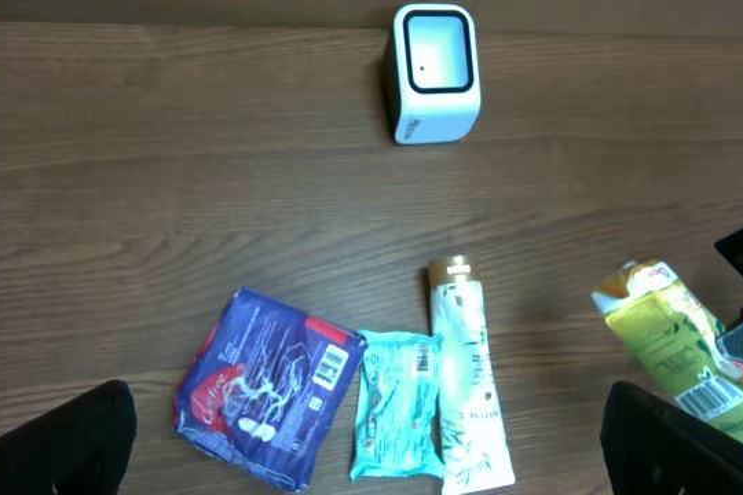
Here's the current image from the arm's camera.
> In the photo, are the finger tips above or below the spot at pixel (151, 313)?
The finger tips appear below the spot at pixel (151, 313) in the photo.
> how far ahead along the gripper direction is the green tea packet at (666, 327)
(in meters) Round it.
The green tea packet at (666, 327): 0.19 meters.
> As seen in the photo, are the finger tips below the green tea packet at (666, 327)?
Yes.
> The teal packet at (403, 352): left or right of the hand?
Going by the photo, right.
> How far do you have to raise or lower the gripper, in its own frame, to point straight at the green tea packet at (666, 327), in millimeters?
You'd move 118 millimeters down.
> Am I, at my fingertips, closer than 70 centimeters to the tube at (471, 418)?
Yes
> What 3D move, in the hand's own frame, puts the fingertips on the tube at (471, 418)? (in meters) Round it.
It's 0.10 meters right, 0.23 meters down and 0.22 meters forward.
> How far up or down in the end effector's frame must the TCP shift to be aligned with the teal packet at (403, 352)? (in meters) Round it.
Shift 0.19 meters down.
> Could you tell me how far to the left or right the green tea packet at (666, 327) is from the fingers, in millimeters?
Approximately 219 millimeters right.
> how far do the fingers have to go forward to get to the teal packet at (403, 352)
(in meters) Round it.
Around 0.25 meters forward.
